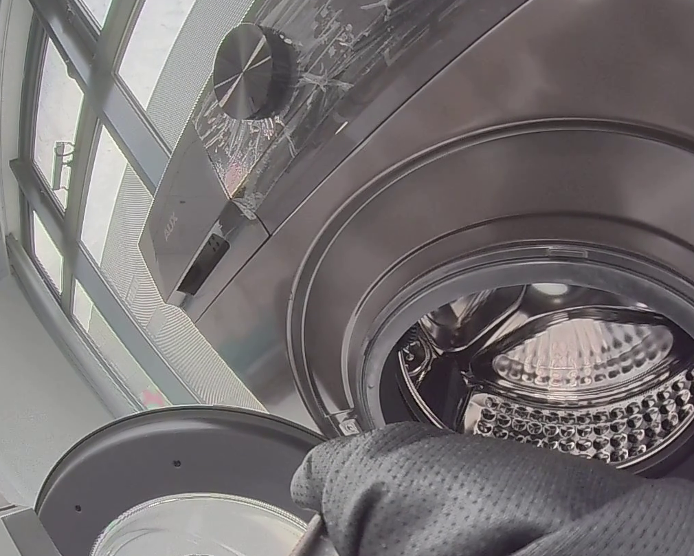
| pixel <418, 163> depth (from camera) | 0.193m. |
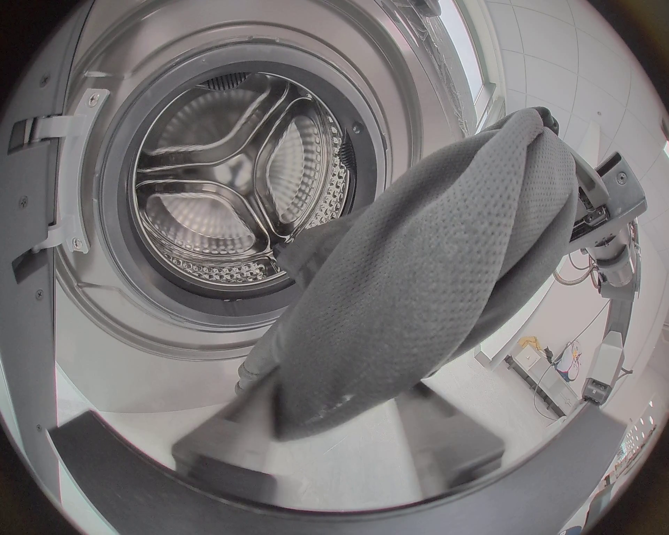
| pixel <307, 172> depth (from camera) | 0.470m. |
